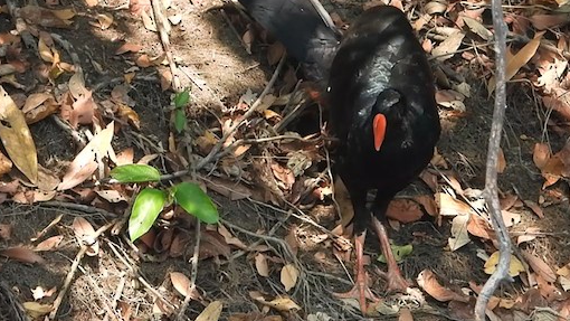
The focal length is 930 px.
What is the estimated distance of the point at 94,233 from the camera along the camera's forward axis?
3888 mm

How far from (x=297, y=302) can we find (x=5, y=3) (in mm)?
2043

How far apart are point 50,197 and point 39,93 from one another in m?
0.56

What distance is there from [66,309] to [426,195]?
2021 millimetres

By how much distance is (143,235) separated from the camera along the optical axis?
401 cm

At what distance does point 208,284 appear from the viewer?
4.03 m

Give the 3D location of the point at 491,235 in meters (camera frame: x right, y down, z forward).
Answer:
(1.04, 0.38, 4.67)

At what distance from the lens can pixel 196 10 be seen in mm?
5055

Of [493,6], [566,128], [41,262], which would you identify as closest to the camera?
[493,6]

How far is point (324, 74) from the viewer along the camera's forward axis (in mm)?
4985

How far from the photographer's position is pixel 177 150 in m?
4.38

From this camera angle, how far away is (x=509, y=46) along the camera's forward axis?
5422 millimetres

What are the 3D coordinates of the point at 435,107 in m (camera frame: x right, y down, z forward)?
(0.74, -0.26, 4.57)

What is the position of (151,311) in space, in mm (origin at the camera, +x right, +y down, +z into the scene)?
(-556, 628, 3844)

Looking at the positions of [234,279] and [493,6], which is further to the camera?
[234,279]

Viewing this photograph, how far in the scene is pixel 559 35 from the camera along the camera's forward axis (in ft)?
18.0

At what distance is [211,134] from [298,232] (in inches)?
25.5

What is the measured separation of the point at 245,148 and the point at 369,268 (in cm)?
85

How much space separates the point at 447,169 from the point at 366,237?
0.64 m

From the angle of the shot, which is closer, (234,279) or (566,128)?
(234,279)

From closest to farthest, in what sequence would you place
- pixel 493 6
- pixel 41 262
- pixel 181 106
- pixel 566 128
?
pixel 493 6, pixel 41 262, pixel 181 106, pixel 566 128

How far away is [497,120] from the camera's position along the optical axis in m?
3.03

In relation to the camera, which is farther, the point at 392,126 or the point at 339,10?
the point at 339,10
